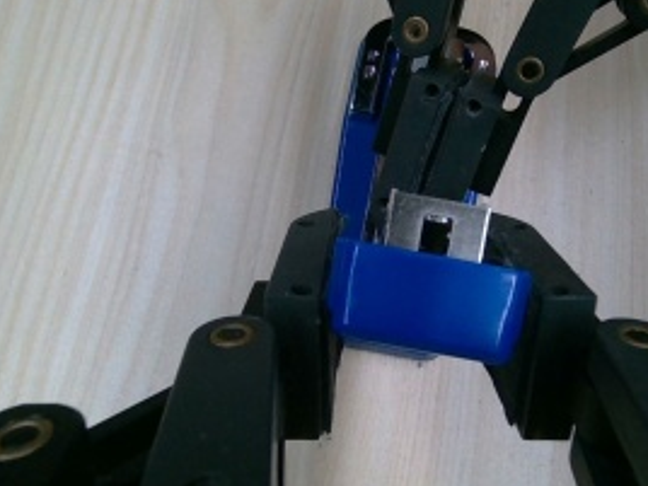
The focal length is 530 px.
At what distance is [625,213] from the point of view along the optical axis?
19.8 centimetres

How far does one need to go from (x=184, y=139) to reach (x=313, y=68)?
61mm

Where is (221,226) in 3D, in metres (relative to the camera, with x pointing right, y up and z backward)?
(-0.039, 0.006, -0.207)

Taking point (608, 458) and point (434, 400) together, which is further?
point (434, 400)

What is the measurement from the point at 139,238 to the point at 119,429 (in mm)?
149

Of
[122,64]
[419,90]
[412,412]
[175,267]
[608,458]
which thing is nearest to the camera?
[608,458]

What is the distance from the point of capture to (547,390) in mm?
74

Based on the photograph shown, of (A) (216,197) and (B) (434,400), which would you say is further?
(A) (216,197)

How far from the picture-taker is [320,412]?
7.8 cm

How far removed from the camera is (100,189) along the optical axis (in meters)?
0.214

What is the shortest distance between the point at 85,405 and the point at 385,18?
196 millimetres

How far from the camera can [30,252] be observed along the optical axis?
20.8cm

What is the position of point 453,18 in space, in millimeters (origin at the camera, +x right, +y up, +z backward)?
(26, 45, -103)

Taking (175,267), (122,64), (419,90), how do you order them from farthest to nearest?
(122,64) > (175,267) > (419,90)

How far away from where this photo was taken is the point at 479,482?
17.2cm

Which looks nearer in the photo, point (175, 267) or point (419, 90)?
point (419, 90)

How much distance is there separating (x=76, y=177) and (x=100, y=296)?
50 mm

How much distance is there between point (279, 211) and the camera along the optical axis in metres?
0.207

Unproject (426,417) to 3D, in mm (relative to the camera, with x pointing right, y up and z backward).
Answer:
(36, -61, -180)

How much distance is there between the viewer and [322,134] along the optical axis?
0.709 feet

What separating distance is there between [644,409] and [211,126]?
0.196m

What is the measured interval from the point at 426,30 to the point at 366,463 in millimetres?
139

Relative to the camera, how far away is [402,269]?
7.4 cm
